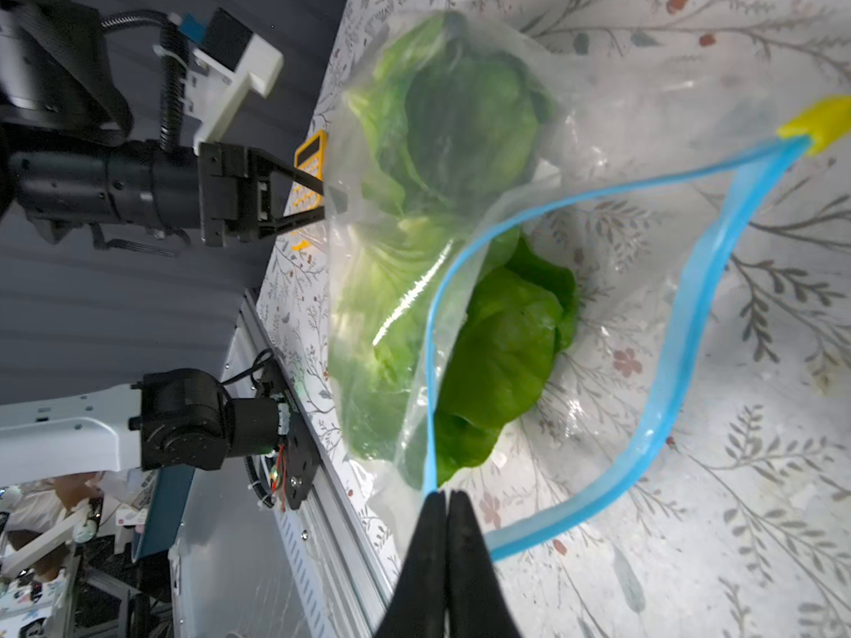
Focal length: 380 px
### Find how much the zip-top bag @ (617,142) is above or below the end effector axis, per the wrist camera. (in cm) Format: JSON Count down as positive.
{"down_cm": -6.5}

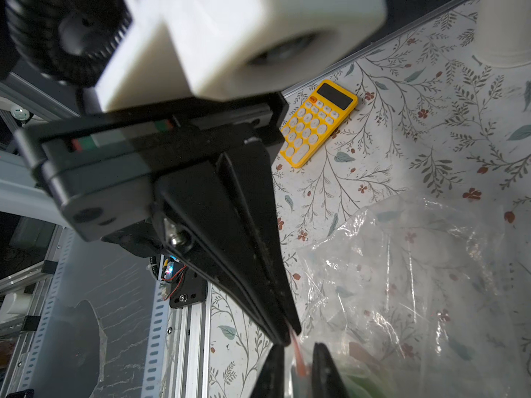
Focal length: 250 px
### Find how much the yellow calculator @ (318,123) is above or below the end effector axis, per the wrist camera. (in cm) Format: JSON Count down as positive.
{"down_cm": -3.6}

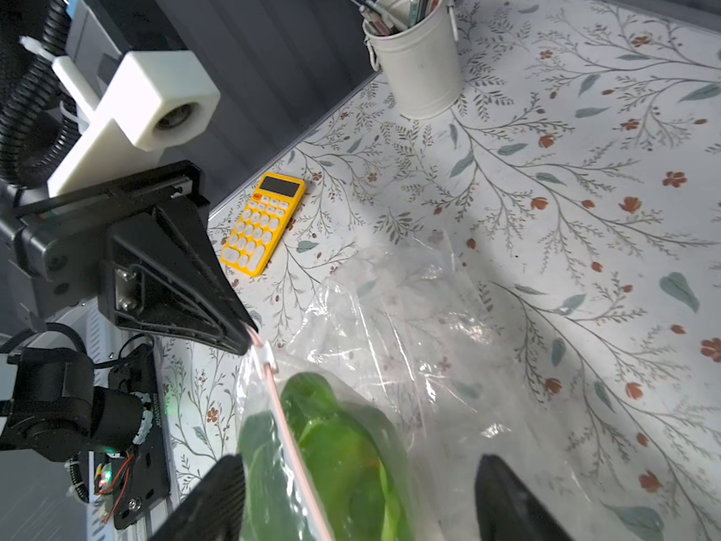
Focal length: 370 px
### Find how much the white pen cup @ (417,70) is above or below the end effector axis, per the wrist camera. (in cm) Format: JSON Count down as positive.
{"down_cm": -8.3}

